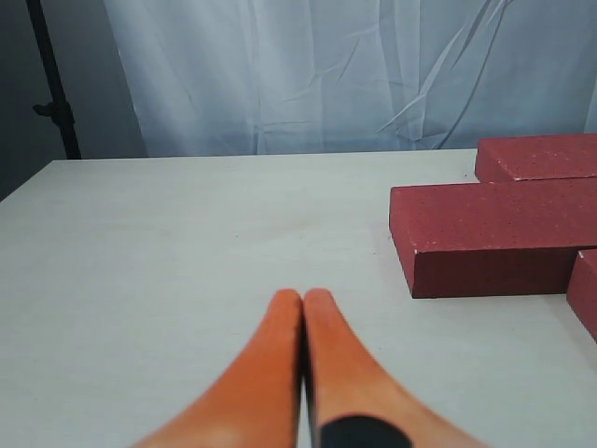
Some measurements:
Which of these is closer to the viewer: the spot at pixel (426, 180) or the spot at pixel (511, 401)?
the spot at pixel (511, 401)
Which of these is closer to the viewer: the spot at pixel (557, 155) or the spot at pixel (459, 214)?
the spot at pixel (459, 214)
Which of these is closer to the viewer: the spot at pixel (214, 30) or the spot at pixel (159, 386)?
the spot at pixel (159, 386)
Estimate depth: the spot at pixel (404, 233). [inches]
16.5 inches
